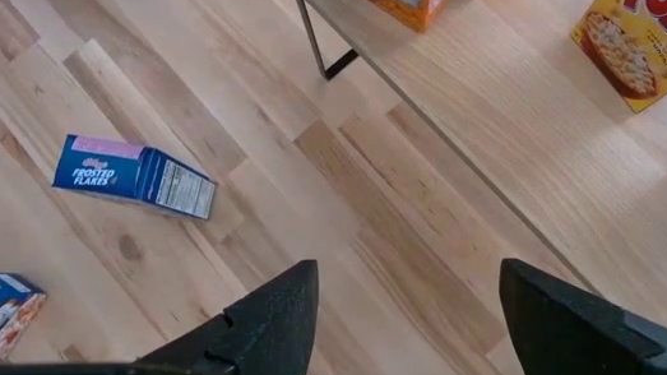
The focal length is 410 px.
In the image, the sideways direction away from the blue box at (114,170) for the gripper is right.
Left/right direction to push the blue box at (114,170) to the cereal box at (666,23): right.
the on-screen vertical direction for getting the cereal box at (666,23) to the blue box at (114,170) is down
